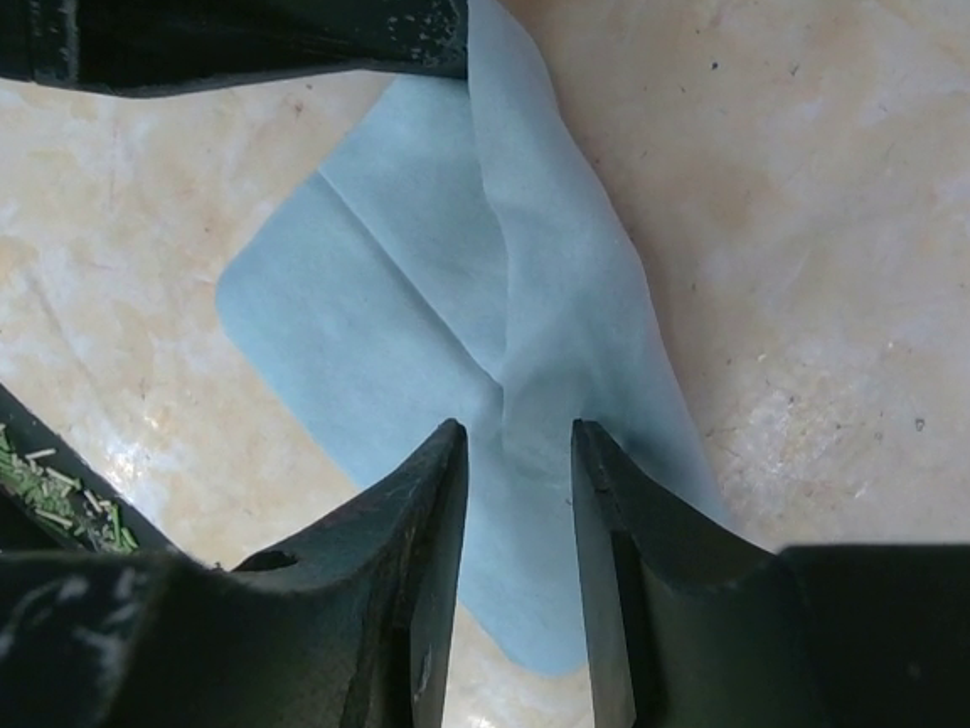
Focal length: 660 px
Sideways move to line up with the thin light blue cleaning cloth at 450,272, please. Answer in a sentence.
Taken left-right from the claw, the thin light blue cleaning cloth at 450,272 is located 17 mm left.
Would the thin light blue cleaning cloth at 450,272 remain out ahead of the end effector after it moves 79 mm forward?
Nope
